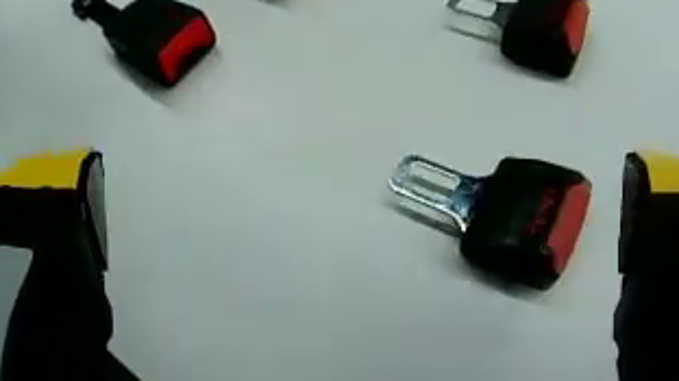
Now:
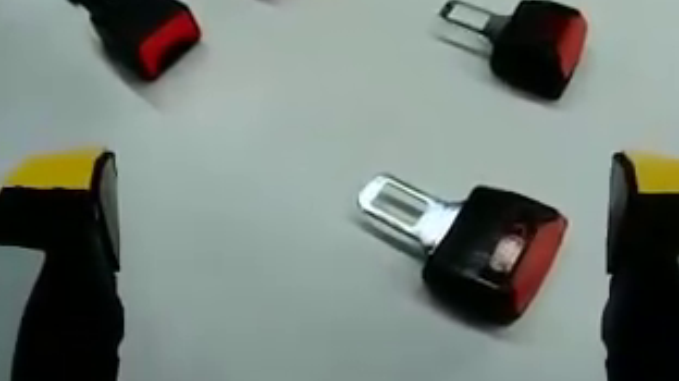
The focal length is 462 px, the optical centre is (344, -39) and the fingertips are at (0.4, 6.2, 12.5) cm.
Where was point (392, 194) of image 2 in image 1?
[422, 175]
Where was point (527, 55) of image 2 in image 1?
[535, 37]
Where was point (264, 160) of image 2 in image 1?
[290, 153]
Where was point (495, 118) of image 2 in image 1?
[508, 97]
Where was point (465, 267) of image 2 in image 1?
[500, 236]
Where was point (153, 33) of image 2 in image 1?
[170, 40]
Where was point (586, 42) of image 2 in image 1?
[590, 22]
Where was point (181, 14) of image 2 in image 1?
[197, 19]
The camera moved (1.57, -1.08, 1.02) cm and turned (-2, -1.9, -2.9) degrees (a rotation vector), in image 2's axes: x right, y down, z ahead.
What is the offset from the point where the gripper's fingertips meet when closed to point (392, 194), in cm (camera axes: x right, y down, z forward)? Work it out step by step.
Match in image 1: (422, 175)
Lens distortion: large, but it mostly cancels out here
Without the rotation = (422, 175) rotated by (2, 1.9, 2.9) degrees = (426, 161)
Shift in x = 426 - 392 = 34 px
Pixels from centre = 426 - 344 = 82 px
Depth = (focal length × move right - pixels from centre × move ahead) / shift = (462 × 1.57 - 82 × 1.02) / 34 = (725.34 - 83.64) / 34 = 641.7 / 34 = 18.9 cm
Right of the camera ≈ 2.2 cm
Down from the camera ≈ 10.6 cm
From the fingertips = (right, down, depth) - fingertips = (2.2, 10.6, 18.9) - (0.4, 6.2, 12.5) = (1.8, 4.4, 6.4) cm
If I closed now, would that point be between the fingertips? no
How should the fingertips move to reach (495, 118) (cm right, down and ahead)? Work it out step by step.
Match in image 1: (508, 97)
Lens distortion: large, but it mostly cancels out here
Without the rotation = (508, 97) rotated by (2, 1.9, 2.9) degrees = (517, 90)
Shift in y = 90 - 118 = -28 px
Pixels from centre = 90 - (-39) = 129 px
Depth = (focal length × move down - pixels from centre × move ahead) / shift = (462 × (-1.08) - 129 × 1.02) / (-28) = (-498.96 - 131.58) / (-28) = -630.54 / (-28) = 22.5 cm
Right of the camera ≈ 8.0 cm
Down from the camera ≈ 8.3 cm
From the fingertips = (right, down, depth) - fingertips = (8.0, 8.3, 22.5) - (0.4, 6.2, 12.5) = (7.6, 2.1, 10.0) cm
If I closed now, would that point be between the fingertips? no
